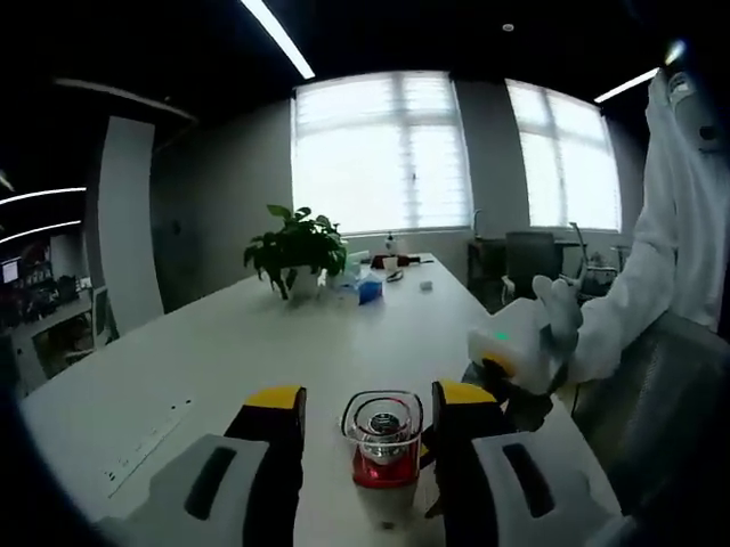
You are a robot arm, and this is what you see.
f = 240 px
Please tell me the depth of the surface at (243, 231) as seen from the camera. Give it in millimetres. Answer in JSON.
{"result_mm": 2372}
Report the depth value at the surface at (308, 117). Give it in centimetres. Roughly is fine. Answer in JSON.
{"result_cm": 215}
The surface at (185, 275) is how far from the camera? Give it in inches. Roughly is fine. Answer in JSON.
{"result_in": 99}
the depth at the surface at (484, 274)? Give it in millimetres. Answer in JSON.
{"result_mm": 2015}
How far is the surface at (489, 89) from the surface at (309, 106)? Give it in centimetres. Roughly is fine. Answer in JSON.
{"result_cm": 200}
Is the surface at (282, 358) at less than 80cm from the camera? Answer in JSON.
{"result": true}
